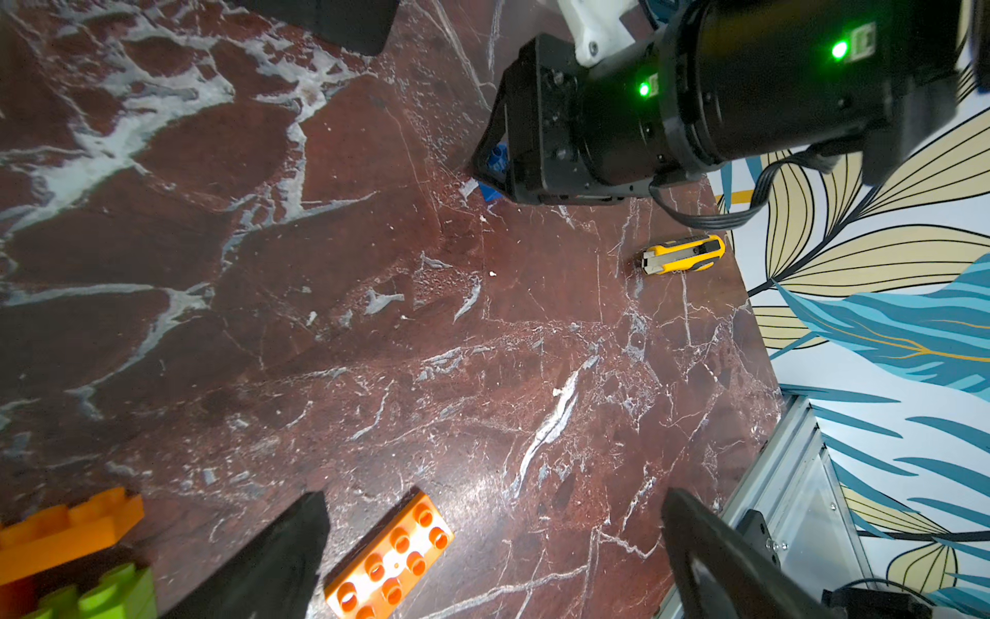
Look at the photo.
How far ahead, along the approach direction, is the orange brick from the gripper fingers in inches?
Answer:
Roughly 1.9 in.
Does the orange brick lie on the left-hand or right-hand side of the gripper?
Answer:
Left!
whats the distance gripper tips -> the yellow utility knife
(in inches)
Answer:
Close to 14.4 in.
